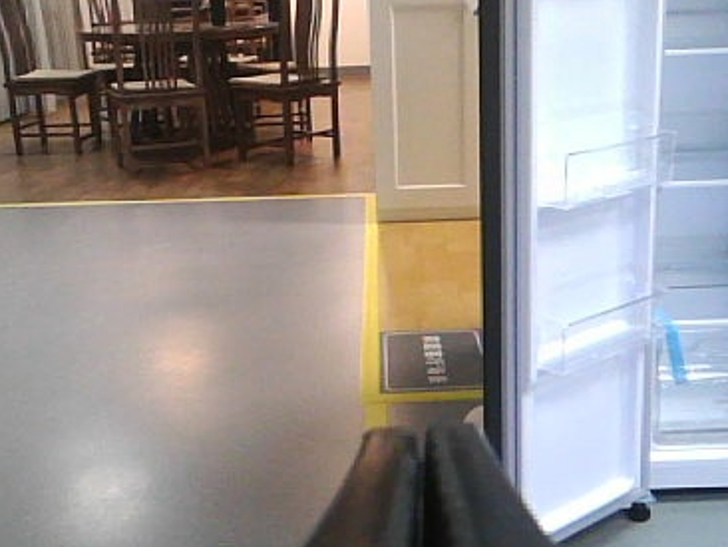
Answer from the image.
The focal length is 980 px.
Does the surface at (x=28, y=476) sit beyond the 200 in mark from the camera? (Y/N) N
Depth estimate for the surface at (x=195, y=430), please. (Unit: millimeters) roughly 2325 mm
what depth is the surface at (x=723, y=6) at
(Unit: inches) roughly 83.2 in
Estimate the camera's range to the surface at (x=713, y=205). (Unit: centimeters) roughly 220.8 cm
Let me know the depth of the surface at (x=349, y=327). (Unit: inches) roughly 115.9 in
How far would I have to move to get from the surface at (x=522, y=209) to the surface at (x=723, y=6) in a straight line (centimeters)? roughly 98.5 cm
